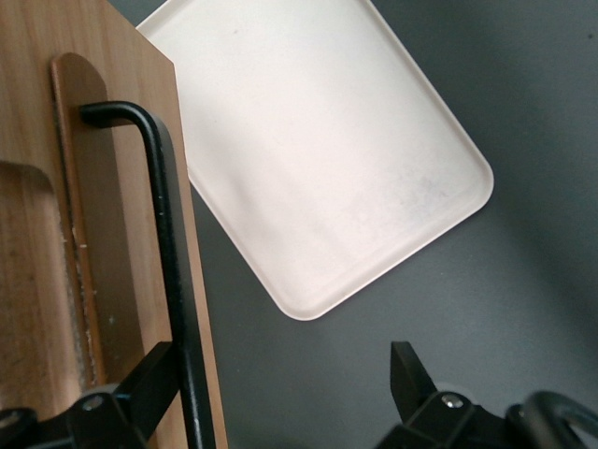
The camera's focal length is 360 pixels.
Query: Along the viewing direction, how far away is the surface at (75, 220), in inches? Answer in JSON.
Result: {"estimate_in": 5.3}
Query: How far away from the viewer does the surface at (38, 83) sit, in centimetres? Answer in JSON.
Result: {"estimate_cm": 13.1}
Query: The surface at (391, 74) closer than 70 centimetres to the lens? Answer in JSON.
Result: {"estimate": true}
